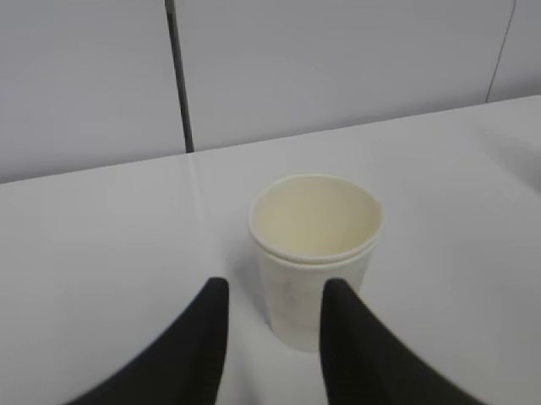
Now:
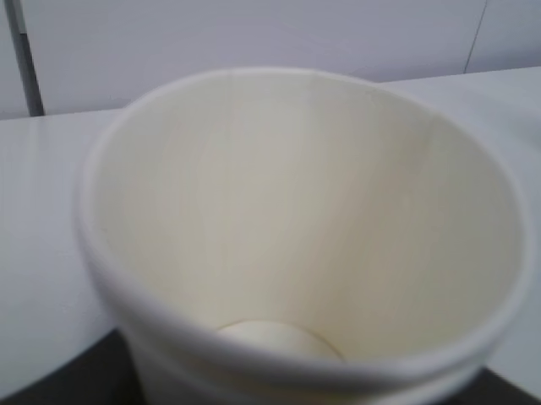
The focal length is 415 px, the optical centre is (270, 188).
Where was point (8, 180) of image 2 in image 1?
[189, 196]
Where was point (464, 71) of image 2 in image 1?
[486, 98]
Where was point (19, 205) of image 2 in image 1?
[198, 210]
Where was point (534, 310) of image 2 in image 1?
[457, 270]
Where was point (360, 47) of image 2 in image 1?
[396, 93]
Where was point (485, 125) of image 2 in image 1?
[481, 153]
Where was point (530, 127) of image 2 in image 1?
[516, 155]
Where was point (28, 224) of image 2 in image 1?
[205, 220]
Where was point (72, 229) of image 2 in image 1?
[225, 223]
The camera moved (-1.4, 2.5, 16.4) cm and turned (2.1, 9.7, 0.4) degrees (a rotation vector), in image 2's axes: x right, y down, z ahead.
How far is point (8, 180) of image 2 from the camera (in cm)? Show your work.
Same point in image 1: (189, 196)
Lens distortion: small
Without the rotation = (189, 196) rotated by (-2.1, -9.7, -0.4) degrees = (113, 213)
Disparity in x = 113 − 8 = 105 px
Pixels from centre = 113 − 270 = -157 px
Depth = (focal length × move right − pixels from centre × move ahead) / disparity = (415 × (-1.4) − (-157) × 16.4) / 105 = (-581 − (-2574.8)) / 105 = 1993.8 / 105 = 19.0 cm
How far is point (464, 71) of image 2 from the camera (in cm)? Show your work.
Same point in image 1: (486, 98)
Lens distortion: small
Without the rotation = (486, 98) rotated by (-2.1, -9.7, -0.4) degrees = (402, 118)
Disparity in x = 402 − 464 = -62 px
Pixels from centre = 402 − 270 = 132 px
Depth = (focal length × move right − pixels from centre × move ahead) / disparity = (415 × (-1.4) − 132 × 16.4) / (-62) = (-581 − 2164.8) / (-62) = -2745.8 / (-62) = 44.3 cm
